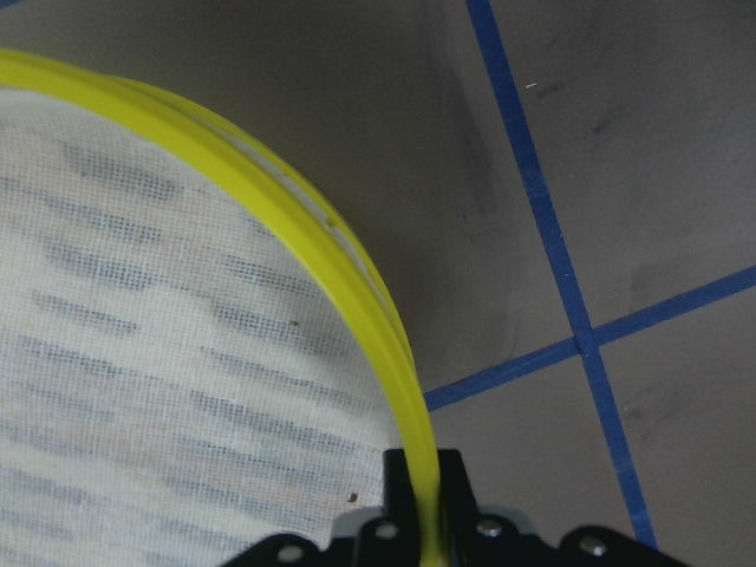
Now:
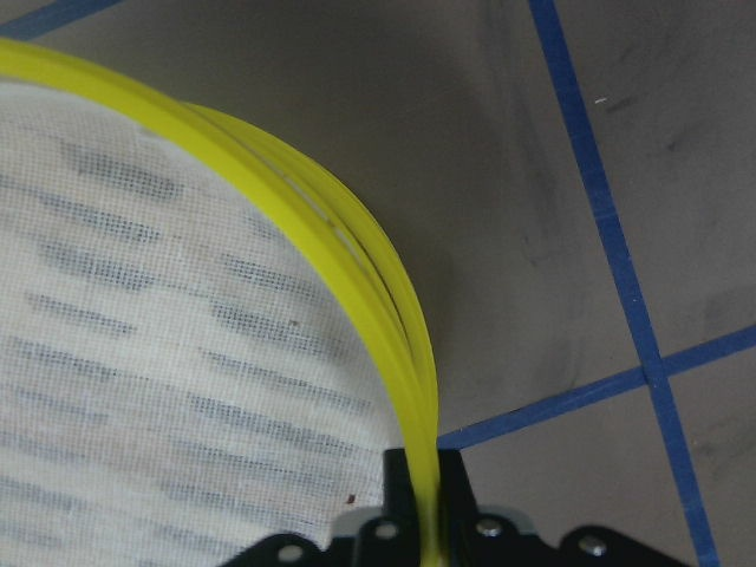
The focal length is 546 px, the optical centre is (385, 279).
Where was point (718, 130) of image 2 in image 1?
[639, 114]
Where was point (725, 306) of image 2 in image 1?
[650, 279]
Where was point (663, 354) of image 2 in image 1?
[593, 326]
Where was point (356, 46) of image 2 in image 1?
[298, 30]
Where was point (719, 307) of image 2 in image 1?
[644, 280]
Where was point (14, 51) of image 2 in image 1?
moved
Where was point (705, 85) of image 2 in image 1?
[627, 72]
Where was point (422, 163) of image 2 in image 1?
[364, 144]
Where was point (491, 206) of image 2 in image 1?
[431, 185]
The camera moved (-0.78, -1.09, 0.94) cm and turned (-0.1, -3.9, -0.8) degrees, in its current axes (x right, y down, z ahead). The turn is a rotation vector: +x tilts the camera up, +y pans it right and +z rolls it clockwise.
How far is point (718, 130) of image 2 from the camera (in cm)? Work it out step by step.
In image 1: (639, 114)
Lens distortion: small
Without the rotation = (639, 114) rotated by (0.1, 3.9, 0.8) degrees = (688, 111)
Parallax in x = 688 - 718 = -30 px
Pixels from centre = 688 - 385 = 303 px
Depth = (focal length * move right - pixels from centre * move ahead) / parallax = (546 * (-0.78) - 303 * 0.94) / (-30) = (-425.88 - 284.82) / (-30) = -710.7 / (-30) = 23.7 cm
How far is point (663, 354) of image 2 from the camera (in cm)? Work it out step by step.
In image 1: (593, 326)
Lens distortion: small
Without the rotation = (593, 326) rotated by (0.1, 3.9, 0.8) degrees = (636, 330)
Parallax in x = 636 - 663 = -27 px
Pixels from centre = 636 - 385 = 251 px
Depth = (focal length * move right - pixels from centre * move ahead) / parallax = (546 * (-0.78) - 251 * 0.94) / (-27) = (-425.88 - 235.94) / (-27) = -661.82 / (-27) = 24.5 cm
